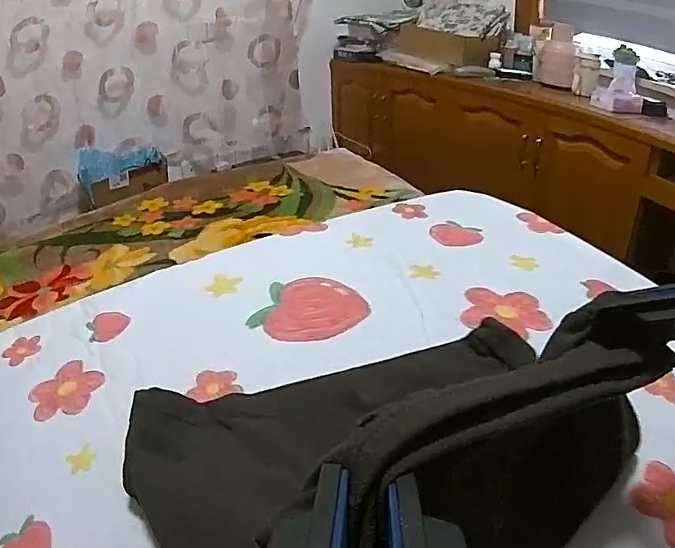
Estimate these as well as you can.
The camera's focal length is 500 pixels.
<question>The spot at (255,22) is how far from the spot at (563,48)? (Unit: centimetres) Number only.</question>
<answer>119.2</answer>
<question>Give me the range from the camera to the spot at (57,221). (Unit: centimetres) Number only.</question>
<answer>180.9</answer>
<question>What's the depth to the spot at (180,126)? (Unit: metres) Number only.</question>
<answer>1.936</answer>
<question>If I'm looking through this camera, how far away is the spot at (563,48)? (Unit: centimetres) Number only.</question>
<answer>149.3</answer>
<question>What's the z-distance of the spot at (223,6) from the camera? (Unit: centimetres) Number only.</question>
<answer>179.6</answer>
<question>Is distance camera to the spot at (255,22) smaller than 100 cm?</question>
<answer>no</answer>
